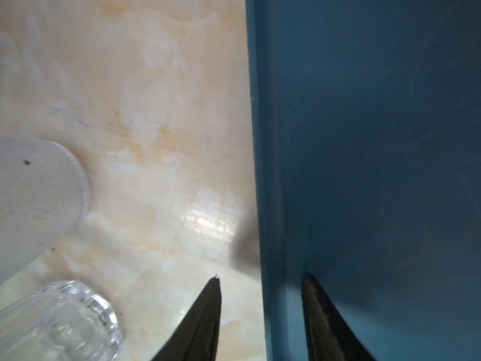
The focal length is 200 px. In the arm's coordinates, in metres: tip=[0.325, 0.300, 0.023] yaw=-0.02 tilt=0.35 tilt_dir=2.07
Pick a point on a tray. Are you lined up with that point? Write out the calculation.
Tray: at (418, 155)
Spot straight below the gripper: (265, 280)
Error right in the image ≈ 0.061 m
Error up in the image ≈ 0.060 m
Image right, in the arm's axes = (cos(yaw), sin(yaw)) = (cos(-0.02), sin(-0.02)) = (1.000, -0.020)
Image up, in the arm's axes = (-sin(yaw), cos(yaw)) = (0.020, 1.000)
Move = error right · image right + error up · image up = 0.061 · (1.000, -0.020) + 0.060 · (0.020, 1.000) = (0.062, 0.059) m
Target = tip + move = (0.325, 0.300) + (0.062, 0.059) = (0.387, 0.359) m
Length of the move = √(0.062² + 0.059²) = 0.086 m
Lined up (within 0.02 m)? 0.086 ≥ 0.02, so no
